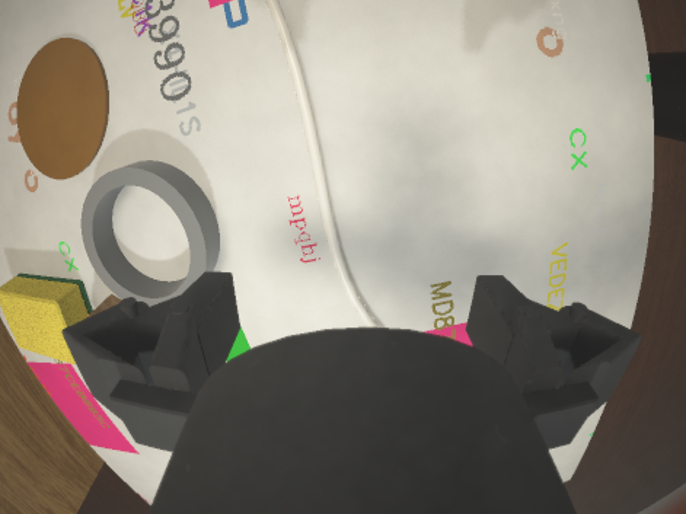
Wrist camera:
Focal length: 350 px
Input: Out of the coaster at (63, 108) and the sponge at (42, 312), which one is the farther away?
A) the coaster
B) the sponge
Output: B) the sponge
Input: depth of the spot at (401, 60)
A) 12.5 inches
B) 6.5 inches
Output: B) 6.5 inches
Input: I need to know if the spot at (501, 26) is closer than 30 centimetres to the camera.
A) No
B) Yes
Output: B) Yes
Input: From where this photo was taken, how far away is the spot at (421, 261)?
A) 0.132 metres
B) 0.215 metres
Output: B) 0.215 metres
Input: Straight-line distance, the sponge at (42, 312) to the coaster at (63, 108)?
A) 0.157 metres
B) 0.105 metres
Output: A) 0.157 metres
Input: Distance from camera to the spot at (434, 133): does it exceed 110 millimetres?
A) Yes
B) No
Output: A) Yes
